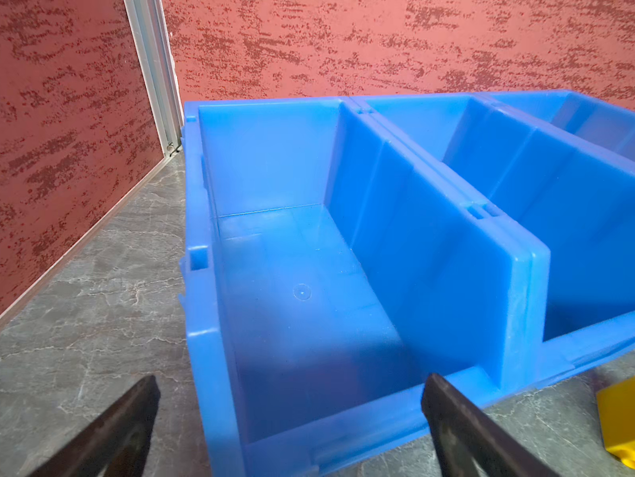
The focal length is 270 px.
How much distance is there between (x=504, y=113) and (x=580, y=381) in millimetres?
223

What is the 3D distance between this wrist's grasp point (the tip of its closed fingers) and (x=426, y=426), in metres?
0.068

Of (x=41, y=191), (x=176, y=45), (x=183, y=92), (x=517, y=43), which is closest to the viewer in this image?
(x=41, y=191)

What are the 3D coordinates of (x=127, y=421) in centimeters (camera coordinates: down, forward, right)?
(4.9, 7.2, -5.5)

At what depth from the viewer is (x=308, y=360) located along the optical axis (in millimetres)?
198

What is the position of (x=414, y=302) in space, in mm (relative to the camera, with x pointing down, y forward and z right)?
(43, 201, 68)

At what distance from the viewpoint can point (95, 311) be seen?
19.8 cm

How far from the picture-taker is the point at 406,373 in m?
0.201

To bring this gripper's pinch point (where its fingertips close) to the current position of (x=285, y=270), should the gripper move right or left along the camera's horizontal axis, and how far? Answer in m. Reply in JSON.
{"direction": "left", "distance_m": 0.021}

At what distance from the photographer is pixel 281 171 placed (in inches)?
11.52

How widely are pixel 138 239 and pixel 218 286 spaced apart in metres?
0.208

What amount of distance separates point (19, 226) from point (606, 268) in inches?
19.95

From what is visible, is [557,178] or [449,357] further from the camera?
[557,178]

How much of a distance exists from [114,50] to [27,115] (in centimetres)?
14.1

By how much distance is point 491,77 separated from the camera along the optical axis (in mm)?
366

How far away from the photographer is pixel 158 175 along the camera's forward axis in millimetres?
330

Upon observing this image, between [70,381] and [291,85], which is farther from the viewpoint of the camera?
[291,85]

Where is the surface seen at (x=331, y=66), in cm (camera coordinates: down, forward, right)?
(-22.0, 37.1, 1.8)

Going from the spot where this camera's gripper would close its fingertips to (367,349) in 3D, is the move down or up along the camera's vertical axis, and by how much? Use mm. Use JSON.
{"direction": "down", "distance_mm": 30}

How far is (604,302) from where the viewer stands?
0.731 feet

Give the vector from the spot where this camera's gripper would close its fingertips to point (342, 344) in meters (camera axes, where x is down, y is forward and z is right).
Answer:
(0.027, 0.119, 0.029)

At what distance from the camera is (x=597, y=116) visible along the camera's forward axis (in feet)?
1.059

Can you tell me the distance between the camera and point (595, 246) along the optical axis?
22.8 cm

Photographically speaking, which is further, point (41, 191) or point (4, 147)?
point (41, 191)

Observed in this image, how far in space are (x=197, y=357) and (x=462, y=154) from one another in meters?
0.339

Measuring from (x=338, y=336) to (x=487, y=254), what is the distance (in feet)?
0.390

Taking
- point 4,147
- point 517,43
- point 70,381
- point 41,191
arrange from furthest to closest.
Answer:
point 517,43, point 41,191, point 4,147, point 70,381
